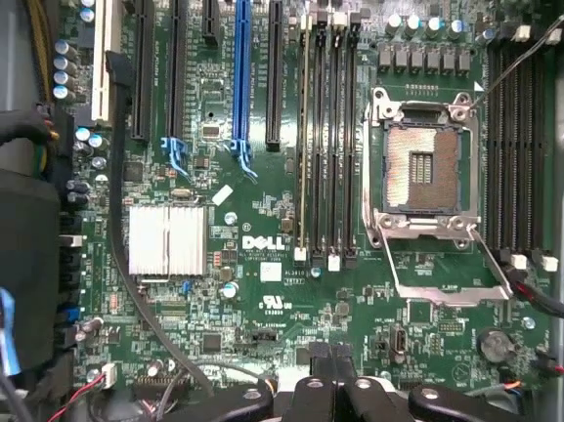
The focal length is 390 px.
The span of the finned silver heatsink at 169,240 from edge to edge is 4.5 cm.
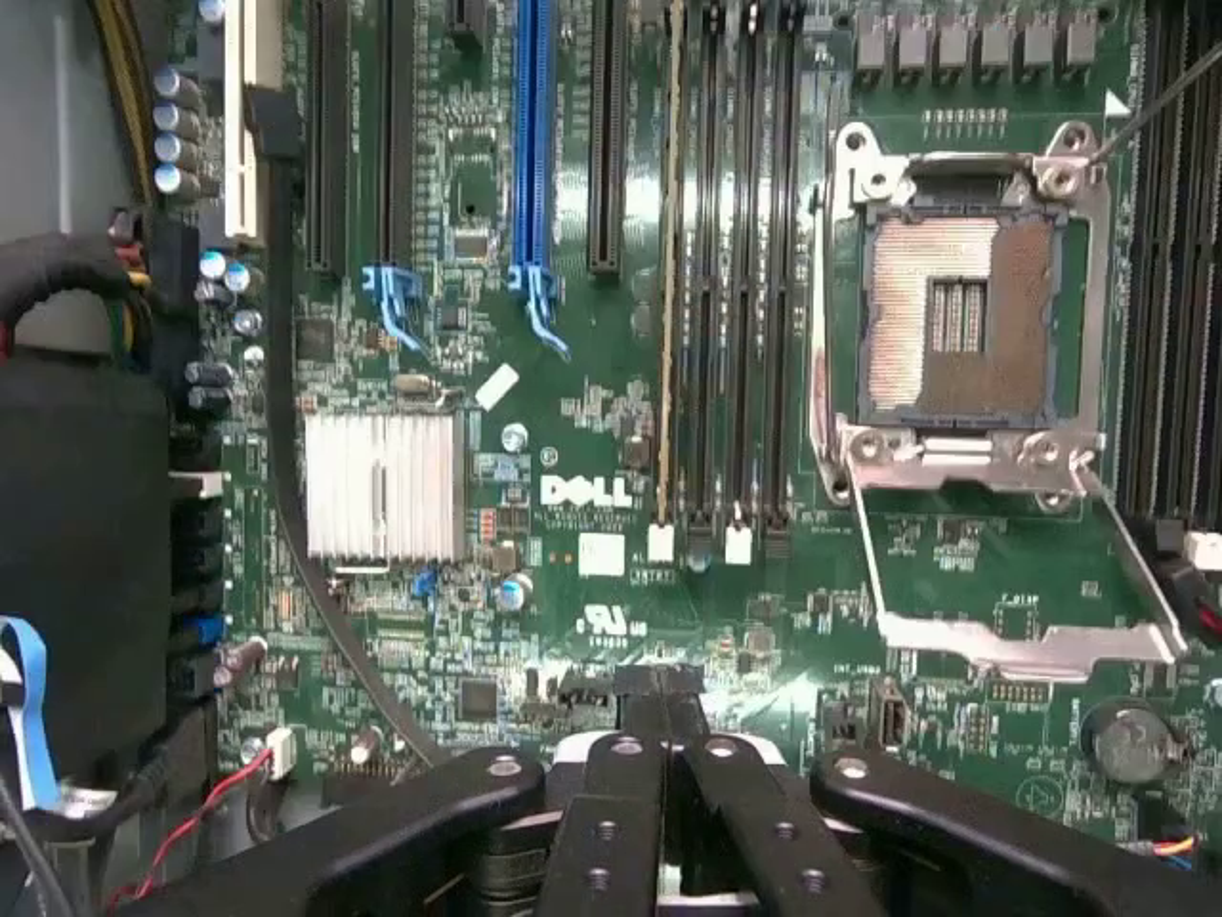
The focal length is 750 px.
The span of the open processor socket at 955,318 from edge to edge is 4.6 cm.
